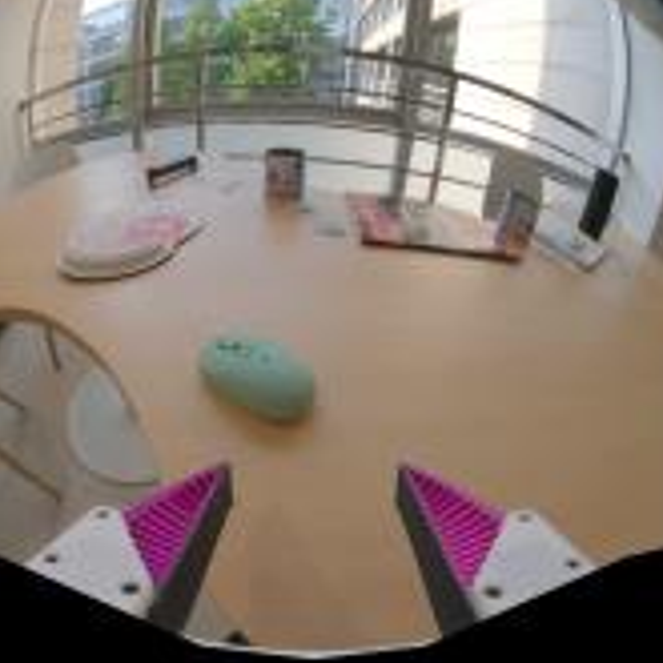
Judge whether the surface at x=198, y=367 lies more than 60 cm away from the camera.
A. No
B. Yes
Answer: A. No
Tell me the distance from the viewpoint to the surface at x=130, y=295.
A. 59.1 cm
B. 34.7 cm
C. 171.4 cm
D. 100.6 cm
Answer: B. 34.7 cm
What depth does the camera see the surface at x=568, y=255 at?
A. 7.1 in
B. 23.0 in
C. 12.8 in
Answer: B. 23.0 in
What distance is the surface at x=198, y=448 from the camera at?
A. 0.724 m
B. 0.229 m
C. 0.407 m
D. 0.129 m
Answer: B. 0.229 m
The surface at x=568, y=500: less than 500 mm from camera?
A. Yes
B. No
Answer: A. Yes
